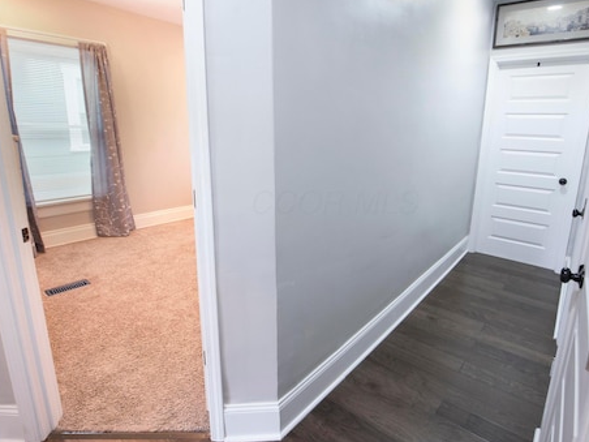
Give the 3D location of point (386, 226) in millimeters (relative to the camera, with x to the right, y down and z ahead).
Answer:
(589, 28, 1979)

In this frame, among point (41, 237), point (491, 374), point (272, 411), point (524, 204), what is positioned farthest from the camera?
point (41, 237)

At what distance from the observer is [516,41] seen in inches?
110

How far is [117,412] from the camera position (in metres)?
1.75

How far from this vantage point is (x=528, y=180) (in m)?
3.04

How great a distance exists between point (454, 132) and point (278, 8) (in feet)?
6.88

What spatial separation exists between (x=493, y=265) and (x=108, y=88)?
15.1 feet

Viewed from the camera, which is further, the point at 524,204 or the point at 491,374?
the point at 524,204

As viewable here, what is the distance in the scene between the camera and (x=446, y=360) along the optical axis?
1931mm

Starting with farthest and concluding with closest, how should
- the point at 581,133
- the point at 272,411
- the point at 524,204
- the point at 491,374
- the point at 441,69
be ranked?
the point at 524,204 > the point at 581,133 > the point at 441,69 > the point at 491,374 > the point at 272,411

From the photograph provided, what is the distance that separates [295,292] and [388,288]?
0.94 m

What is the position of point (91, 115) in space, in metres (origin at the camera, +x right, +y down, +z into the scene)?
(-2.18, -1.18, 3.81)

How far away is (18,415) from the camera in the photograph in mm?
1572

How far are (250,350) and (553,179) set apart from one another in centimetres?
324

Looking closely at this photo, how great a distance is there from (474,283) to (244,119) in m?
2.64

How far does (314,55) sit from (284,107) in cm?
27

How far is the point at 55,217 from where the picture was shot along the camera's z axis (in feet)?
12.8

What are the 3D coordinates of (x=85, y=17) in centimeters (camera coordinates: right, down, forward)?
(-218, -217, 363)

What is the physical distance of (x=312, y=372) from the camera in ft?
5.45

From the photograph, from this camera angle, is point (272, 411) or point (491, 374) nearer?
point (272, 411)

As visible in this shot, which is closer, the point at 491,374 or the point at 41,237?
the point at 491,374

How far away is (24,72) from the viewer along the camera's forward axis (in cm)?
345

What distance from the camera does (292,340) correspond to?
1509mm
